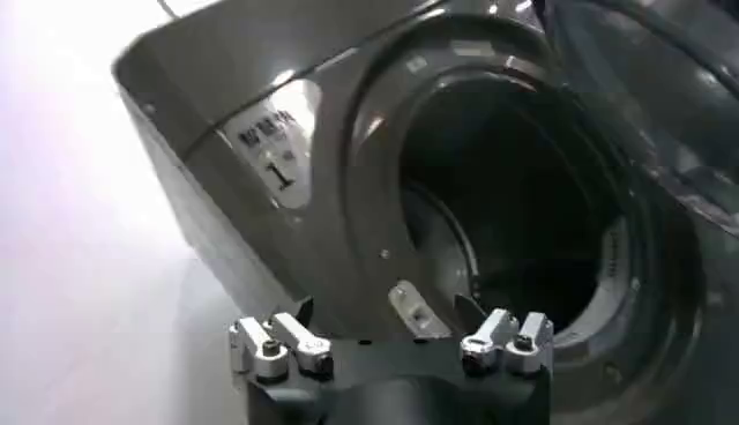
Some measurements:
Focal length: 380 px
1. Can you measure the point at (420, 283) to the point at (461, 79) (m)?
It's about 0.308 m.
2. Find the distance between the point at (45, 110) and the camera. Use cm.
Close to 112.1 cm.
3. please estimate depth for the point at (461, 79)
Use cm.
Its depth is about 55.0 cm.
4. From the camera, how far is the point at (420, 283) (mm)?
That's 433 mm.
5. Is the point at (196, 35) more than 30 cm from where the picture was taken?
Yes
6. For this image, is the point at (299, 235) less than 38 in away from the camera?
Yes
